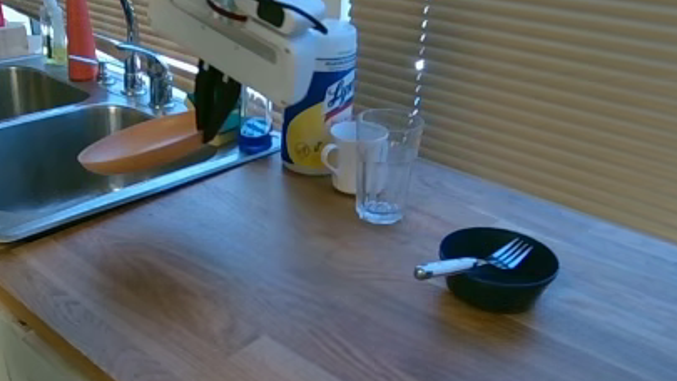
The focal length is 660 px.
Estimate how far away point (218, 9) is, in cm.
65.8
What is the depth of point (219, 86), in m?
0.727
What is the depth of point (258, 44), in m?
0.670
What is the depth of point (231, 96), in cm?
73.9
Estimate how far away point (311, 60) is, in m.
0.672
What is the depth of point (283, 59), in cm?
65.6
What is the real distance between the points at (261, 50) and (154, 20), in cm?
14.2
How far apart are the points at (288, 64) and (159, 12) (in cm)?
17.2
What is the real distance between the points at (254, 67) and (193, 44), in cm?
8.2
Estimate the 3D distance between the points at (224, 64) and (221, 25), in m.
0.039
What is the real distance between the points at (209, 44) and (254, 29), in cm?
6.3
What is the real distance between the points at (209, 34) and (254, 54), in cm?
5.9
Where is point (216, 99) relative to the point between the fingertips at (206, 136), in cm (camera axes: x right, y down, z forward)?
1.6, -3.2, -4.8
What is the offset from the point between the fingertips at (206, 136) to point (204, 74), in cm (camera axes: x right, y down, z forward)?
0.3, -5.8, -5.4
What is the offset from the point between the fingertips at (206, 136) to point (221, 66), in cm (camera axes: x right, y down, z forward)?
2.3, -5.9, -8.0
